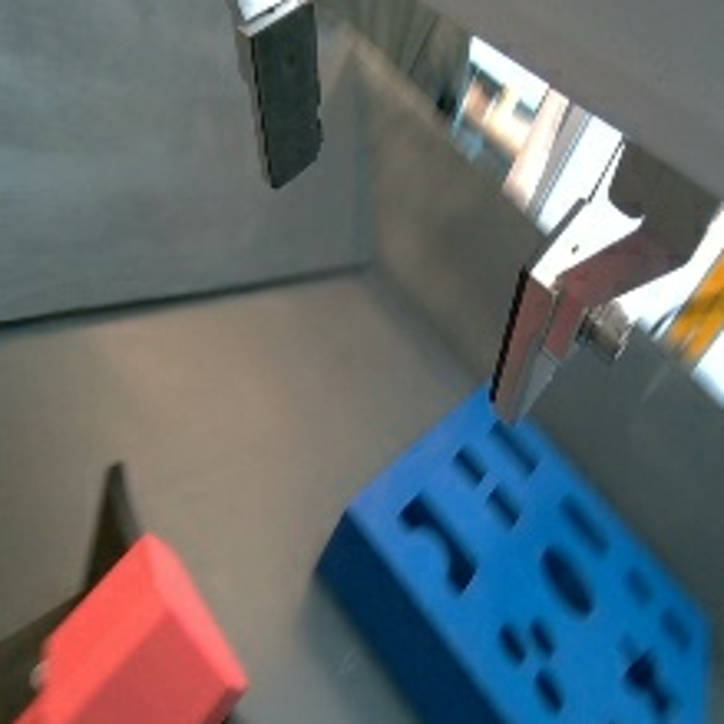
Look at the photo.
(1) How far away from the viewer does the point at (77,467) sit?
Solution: 28.9 centimeters.
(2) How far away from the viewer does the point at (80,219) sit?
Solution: 35.6 centimeters.
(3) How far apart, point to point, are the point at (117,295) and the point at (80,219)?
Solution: 4.5 centimeters.
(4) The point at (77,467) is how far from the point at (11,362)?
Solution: 7.0 centimeters.
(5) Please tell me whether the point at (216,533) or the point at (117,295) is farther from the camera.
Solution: The point at (117,295).
